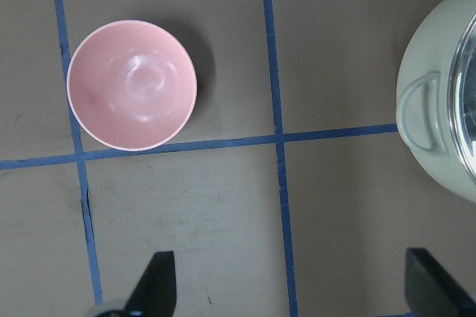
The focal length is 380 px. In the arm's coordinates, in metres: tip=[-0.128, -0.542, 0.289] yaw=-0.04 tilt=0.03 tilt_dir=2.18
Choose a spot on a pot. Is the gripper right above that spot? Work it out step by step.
Pot: at (456, 74)
Spot straight below the gripper: (273, 152)
Error right in the picture ≈ 0.146 m
Error up in the picture ≈ 0.085 m
Picture right, in the arm's axes = (cos(yaw), sin(yaw)) = (cos(-0.04), sin(-0.04)) = (0.999, -0.040)
Picture up, in the arm's axes = (-sin(yaw), cos(yaw)) = (0.040, 0.999)
Move = error right * picture right + error up * picture up = 0.146 * (0.999, -0.040) + 0.085 * (0.040, 0.999) = (0.149, 0.079) m
Target = tip + move = (-0.128, -0.542) + (0.149, 0.079) = (0.021, -0.463) m
Length of the move = sqrt(0.149^2 + 0.079^2) = 0.169 m
Lined up (within 0.02 m)? 0.169 >= 0.02, so no
